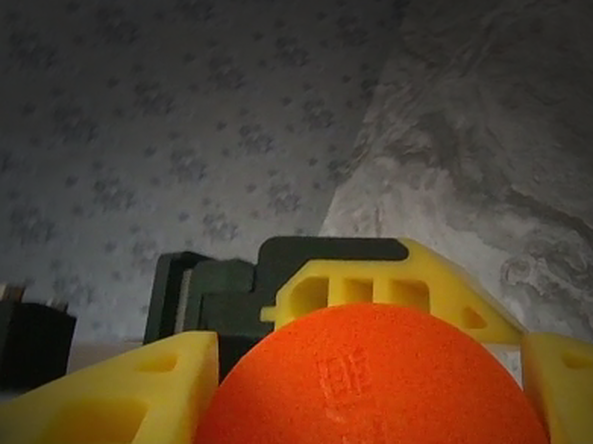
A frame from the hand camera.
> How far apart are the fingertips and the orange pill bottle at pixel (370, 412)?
0.016 m
